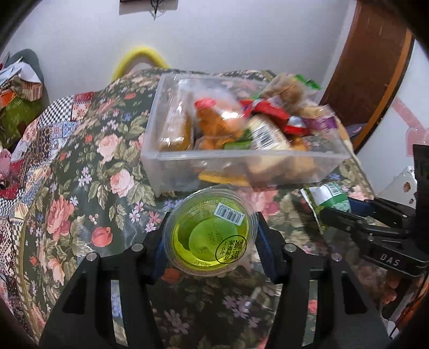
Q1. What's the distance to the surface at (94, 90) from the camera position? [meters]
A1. 0.935 meters.

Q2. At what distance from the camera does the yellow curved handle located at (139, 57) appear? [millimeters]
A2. 902 millimeters.

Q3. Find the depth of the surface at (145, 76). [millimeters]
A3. 374 millimeters.

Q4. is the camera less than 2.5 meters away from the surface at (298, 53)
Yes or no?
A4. Yes.

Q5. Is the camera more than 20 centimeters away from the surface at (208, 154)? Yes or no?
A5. No.

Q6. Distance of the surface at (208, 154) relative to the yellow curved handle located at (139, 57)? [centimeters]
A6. 126.9 centimeters.

